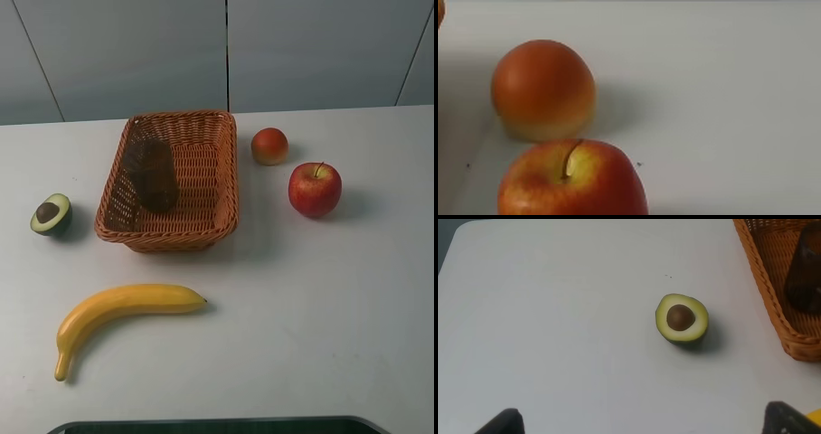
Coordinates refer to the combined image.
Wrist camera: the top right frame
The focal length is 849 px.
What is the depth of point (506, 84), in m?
0.544
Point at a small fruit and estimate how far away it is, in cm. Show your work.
Pixel: (544, 88)
Endpoints: (491, 91), (595, 91)
Size in pixels = 595 - 491 = 104 px
Actual size ≈ 6.6 cm
Distance from the camera = focal length × actual size / size in pixels = 849 × 6.6 / 104 = 53.9 cm
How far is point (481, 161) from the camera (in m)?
0.554
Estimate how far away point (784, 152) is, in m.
0.541
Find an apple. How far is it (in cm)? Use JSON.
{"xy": [573, 212], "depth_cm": 42.5}
